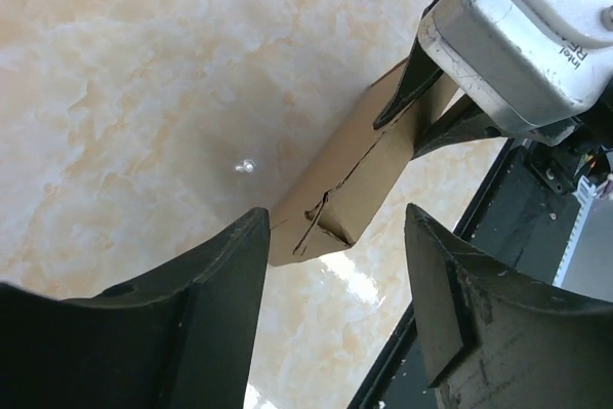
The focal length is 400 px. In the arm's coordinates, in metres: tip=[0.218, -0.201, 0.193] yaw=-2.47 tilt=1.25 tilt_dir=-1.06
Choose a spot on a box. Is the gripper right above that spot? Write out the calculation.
Box: pixel (322, 216)
Going straight down, the gripper lands at: (237, 262)
Gap right in the picture ≈ 0.012 m
Gap up in the picture ≈ 0.009 m
Picture right, in the arm's axes = (cos(yaw), sin(yaw)) = (cos(-2.47), sin(-2.47)) = (-0.783, -0.622)
Picture up, in the arm's axes = (-sin(yaw), cos(yaw)) = (0.622, -0.783)
Move = gap right · picture right + gap up · picture up = 0.012 · (-0.783, -0.622) + 0.009 · (0.622, -0.783) = (-0.004, -0.015) m
Target = tip + move = (0.218, -0.201) + (-0.004, -0.015) = (0.214, -0.216) m
Distance to move = √((-0.004)² + (-0.015)²) = 0.016 m
Lined up (within 0.02 m)? 0.016 < 0.02, so yes
